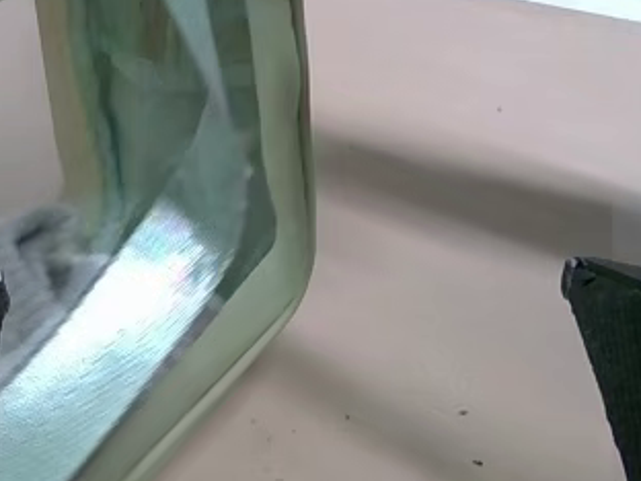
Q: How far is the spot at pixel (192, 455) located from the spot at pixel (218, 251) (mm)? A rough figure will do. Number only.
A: 63
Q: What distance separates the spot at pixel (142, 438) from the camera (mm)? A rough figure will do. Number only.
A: 224
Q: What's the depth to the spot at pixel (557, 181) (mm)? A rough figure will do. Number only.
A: 403
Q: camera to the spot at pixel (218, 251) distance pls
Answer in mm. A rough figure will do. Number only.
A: 253
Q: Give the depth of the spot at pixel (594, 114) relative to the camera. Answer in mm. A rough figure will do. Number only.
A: 471
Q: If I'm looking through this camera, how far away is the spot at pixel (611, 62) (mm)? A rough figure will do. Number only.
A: 541
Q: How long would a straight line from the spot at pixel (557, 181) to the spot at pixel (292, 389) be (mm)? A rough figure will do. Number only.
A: 198
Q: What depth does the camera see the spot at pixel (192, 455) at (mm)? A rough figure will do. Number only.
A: 237
